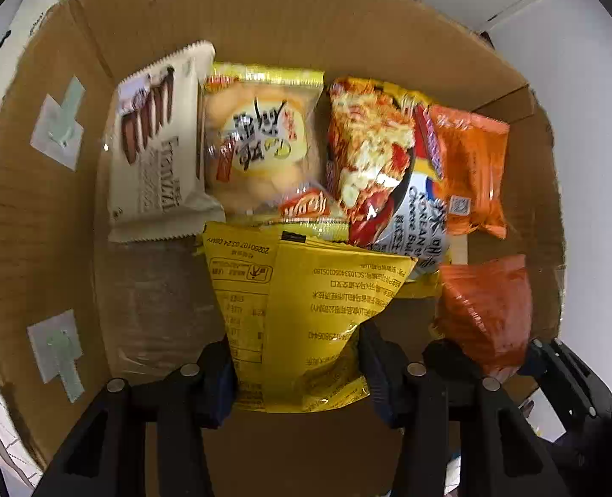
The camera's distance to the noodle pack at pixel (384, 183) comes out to 15.1 cm.
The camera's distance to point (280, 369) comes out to 8.3 cm.
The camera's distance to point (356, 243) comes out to 15.2 cm.
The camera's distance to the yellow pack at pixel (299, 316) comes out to 8.5 cm.
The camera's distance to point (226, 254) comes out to 8.8 cm.
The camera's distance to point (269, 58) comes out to 13.9 cm.
